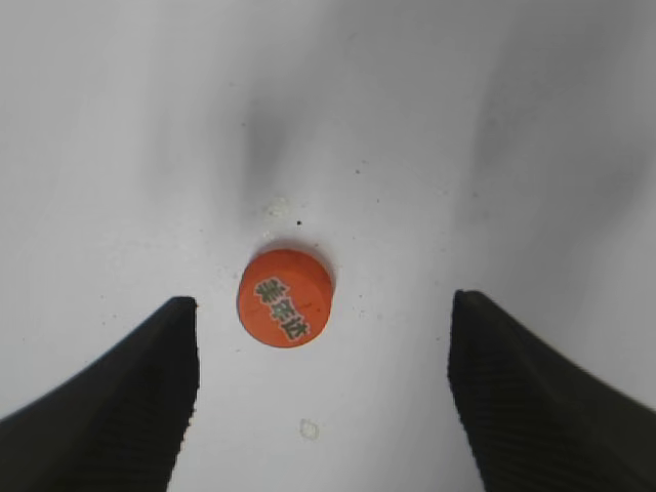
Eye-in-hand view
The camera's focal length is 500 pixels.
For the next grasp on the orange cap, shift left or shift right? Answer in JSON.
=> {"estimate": "left"}
